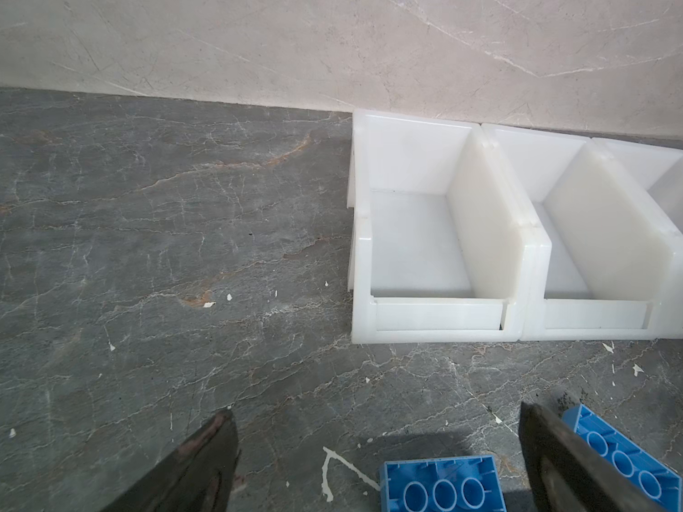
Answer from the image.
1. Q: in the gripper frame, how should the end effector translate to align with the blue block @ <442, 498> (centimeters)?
Right by 3.3 cm, then down by 9.6 cm
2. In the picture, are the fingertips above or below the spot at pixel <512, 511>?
Above
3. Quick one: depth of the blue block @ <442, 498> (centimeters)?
16.6 cm
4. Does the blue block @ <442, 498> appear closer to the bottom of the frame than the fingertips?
Yes
